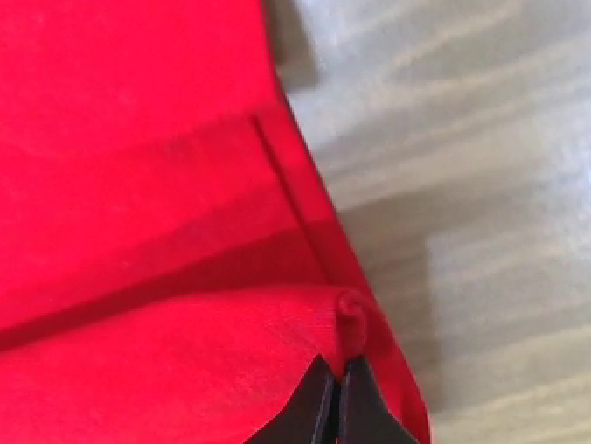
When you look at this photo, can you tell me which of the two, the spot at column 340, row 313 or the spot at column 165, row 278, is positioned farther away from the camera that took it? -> the spot at column 165, row 278
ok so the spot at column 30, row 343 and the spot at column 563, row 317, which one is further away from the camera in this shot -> the spot at column 30, row 343
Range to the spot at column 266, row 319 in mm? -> 183 mm
